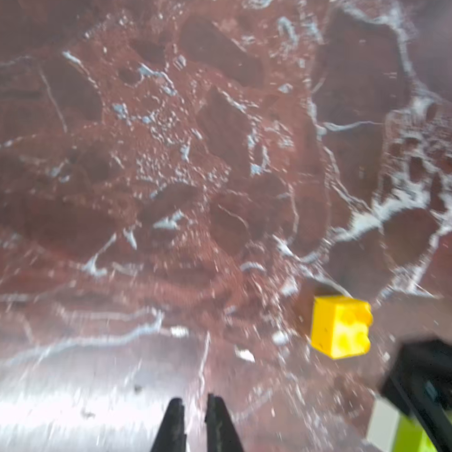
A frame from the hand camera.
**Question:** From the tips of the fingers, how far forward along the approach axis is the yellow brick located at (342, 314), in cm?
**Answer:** 9.4 centimeters

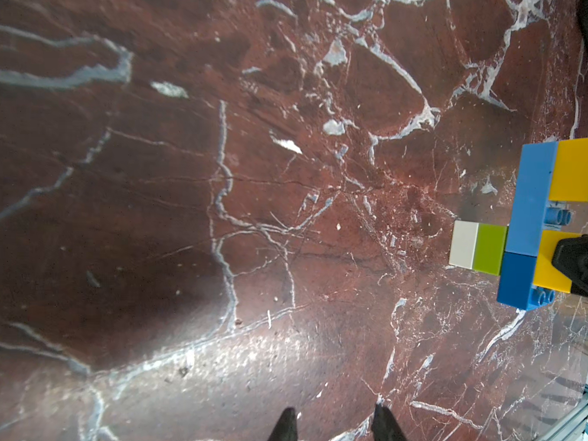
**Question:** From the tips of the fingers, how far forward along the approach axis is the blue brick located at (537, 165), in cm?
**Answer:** 12.2 centimeters

